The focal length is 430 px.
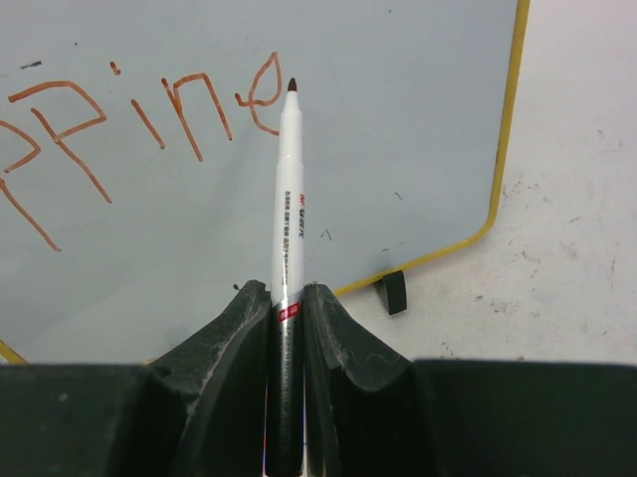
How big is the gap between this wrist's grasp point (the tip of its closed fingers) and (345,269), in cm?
12.8

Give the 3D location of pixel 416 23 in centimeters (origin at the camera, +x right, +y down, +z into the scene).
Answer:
(3.9, -8.5, 17.2)

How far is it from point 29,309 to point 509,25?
261 millimetres

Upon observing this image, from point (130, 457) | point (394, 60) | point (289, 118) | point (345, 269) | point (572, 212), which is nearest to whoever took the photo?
point (130, 457)

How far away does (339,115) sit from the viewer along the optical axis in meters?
0.191

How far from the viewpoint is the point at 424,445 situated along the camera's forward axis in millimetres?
30

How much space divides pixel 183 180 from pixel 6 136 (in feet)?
0.218

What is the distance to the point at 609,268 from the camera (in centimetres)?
31.1

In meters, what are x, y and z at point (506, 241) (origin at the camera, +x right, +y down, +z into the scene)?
(0.134, 0.003, 0.318)

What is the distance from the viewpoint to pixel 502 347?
0.291 m

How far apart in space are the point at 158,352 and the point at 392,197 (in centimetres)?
17.1

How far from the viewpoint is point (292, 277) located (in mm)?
128

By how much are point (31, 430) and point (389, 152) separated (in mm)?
205

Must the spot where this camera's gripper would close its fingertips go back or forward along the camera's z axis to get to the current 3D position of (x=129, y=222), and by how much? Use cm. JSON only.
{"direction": "forward", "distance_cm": 4.4}

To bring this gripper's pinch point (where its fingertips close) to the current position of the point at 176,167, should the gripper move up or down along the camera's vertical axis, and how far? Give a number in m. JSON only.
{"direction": "up", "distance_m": 0.048}

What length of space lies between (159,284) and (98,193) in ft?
0.228

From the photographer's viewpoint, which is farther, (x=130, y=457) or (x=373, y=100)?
(x=373, y=100)

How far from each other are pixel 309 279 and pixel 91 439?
24.1 centimetres

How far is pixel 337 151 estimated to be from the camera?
0.205 meters

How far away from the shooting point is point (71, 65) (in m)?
0.139

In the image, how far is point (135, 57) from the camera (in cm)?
14.5

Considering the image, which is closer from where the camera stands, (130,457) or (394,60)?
(130,457)

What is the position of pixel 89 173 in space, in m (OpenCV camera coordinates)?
(-0.092, -0.026, 0.167)

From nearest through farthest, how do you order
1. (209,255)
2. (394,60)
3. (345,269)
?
(394,60), (209,255), (345,269)

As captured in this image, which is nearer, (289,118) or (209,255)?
(289,118)

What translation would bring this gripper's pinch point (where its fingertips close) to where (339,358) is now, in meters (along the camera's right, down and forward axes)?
(0.015, 0.004, -0.069)

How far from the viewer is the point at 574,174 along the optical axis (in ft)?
1.109
